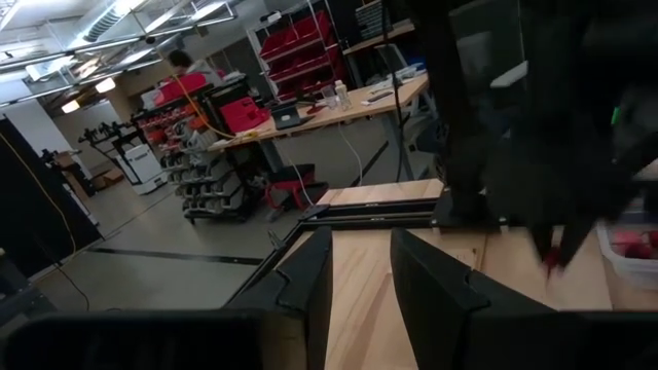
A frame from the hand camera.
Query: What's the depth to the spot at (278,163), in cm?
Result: 317.3 cm
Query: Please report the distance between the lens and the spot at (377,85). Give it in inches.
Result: 97.3 in
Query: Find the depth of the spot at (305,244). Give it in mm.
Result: 92 mm
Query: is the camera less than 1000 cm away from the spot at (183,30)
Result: Yes
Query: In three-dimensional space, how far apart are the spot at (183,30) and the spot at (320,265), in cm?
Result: 586.6 cm
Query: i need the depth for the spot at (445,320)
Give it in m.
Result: 0.065 m
